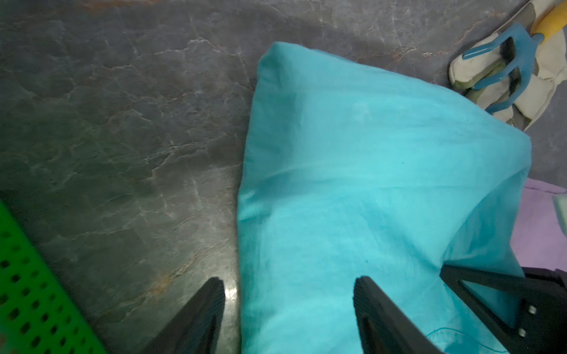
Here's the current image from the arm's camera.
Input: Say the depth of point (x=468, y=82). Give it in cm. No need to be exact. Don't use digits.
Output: twenty-two centimetres
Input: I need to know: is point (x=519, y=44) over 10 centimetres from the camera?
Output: yes
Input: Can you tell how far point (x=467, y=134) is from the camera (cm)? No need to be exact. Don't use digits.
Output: fourteen centimetres
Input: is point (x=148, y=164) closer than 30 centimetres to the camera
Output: yes
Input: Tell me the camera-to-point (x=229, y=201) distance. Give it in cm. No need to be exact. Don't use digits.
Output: fifteen centimetres
